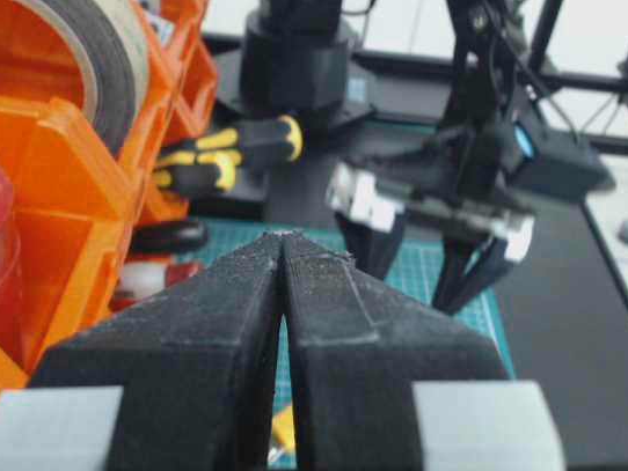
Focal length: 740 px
At what distance from the camera does the spot at (382, 214) appear?

Estimated at 16.8 inches.

What depth does the camera see the spot at (566, 78) at?

Maybe 36.0 inches.

depth from camera for the spot at (464, 0)

It's roughly 17.6 inches from the lens.

Who's farther from the camera here, the spot at (527, 368) or the spot at (552, 12)?

The more distant is the spot at (552, 12).

What's the distance to the spot at (240, 157) from the camera position?

18.7 inches from the camera.

distance from camera to the spot at (114, 32)?

14.0 inches from the camera.

